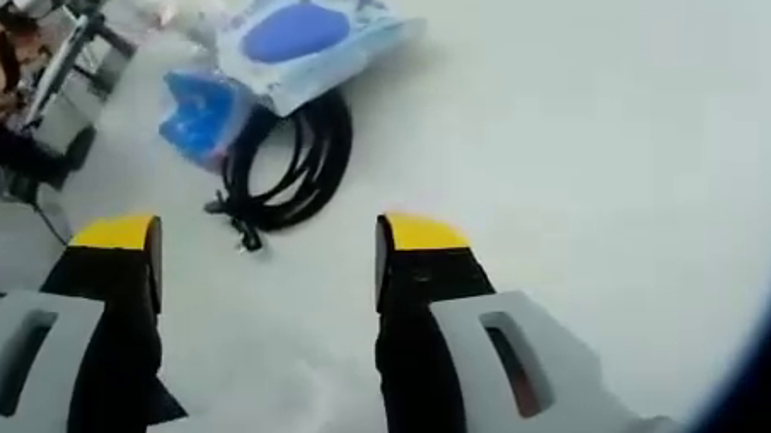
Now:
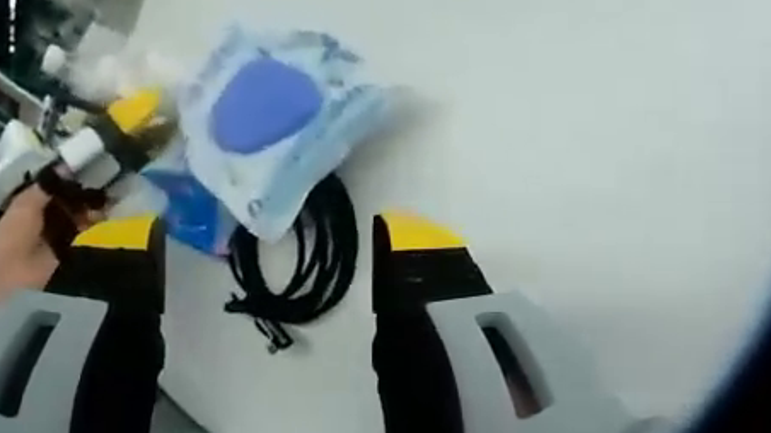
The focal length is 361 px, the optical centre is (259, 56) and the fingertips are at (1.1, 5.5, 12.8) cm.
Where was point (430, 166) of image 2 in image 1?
[430, 95]
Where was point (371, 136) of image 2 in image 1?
[388, 51]
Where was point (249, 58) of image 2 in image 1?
[291, 2]
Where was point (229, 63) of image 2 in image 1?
[271, 3]
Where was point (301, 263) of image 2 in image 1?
[291, 169]
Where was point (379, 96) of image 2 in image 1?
[402, 22]
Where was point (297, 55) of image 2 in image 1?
[334, 4]
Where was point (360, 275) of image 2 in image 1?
[344, 187]
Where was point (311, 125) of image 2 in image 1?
[334, 46]
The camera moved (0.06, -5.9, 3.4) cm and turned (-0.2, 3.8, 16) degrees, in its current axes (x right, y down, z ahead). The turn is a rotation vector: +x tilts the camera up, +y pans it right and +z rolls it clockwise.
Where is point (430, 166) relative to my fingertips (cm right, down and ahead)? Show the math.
In image 1: (430, 95)
Lens distortion: too large to triangulate
Estimated depth ≈ 16.3 cm
Right of the camera ≈ 8.7 cm
Down from the camera ≈ 5.6 cm
From the fingertips = (right, down, depth) - fingertips = (8.7, 5.6, 16.3) - (1.1, 5.5, 12.8) = (7.6, 0.1, 3.5) cm
Would closing now pinch that exact spot? no
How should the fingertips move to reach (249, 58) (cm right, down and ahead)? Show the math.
In image 1: (291, 2)
Lens distortion: small
Without the rotation = (291, 2) rotated by (0.2, -3.8, -16) degrees = (251, -3)
Shift in y = -3 - 58 = -61 px
Pixels from centre = -3 - 56 = -59 px
Depth = (focal length · move down - pixels from centre · move ahead) / shift = (361 · (-5.9) - (-59) · 3.4) / (-61) = (-2129.9 - (-200.6)) / (-61) = -1929.3 / (-61) = 31.6 cm
Right of the camera = (x - centre x) · depth / focal length = (249 - 259) · 31.6 / 361 = -0.9 cm
Down from the camera = (y - centre y) · depth / focal length = (58 - 56) · 31.6 / 361 = 0.2 cm
From the fingertips = (right, down, depth) - fingertips = (-0.9, 0.2, 31.6) - (1.1, 5.5, 12.8) = (-2.0, -5.3, 18.8) cm
Would closing now pinch that exact spot? no
